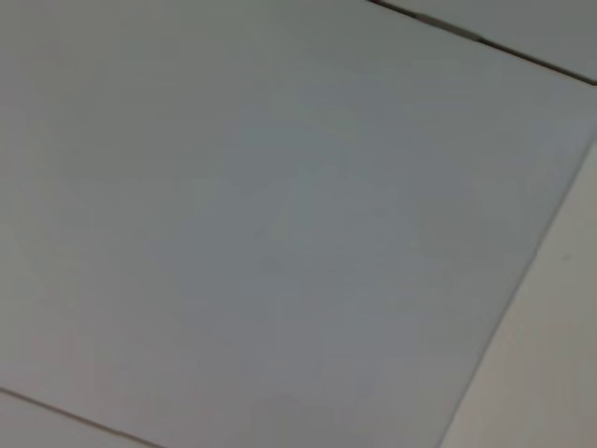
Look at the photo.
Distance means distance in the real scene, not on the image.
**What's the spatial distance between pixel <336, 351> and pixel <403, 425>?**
About 7.8 centimeters apart.

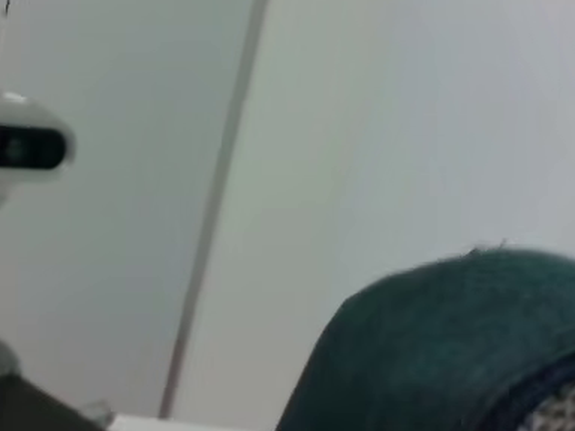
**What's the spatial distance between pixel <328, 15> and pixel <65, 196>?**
About 40.7 centimeters apart.

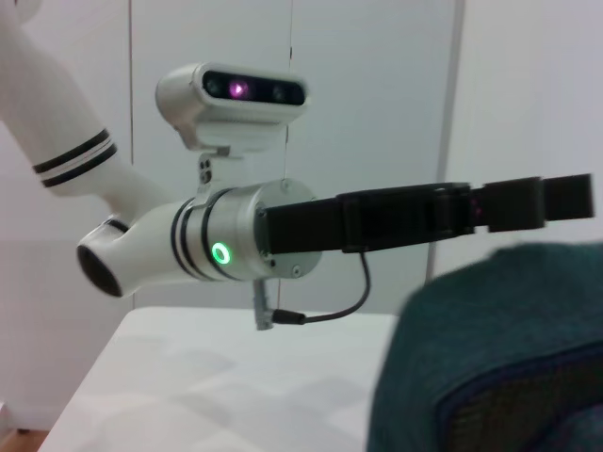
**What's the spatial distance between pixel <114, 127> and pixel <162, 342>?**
About 62.8 centimeters apart.

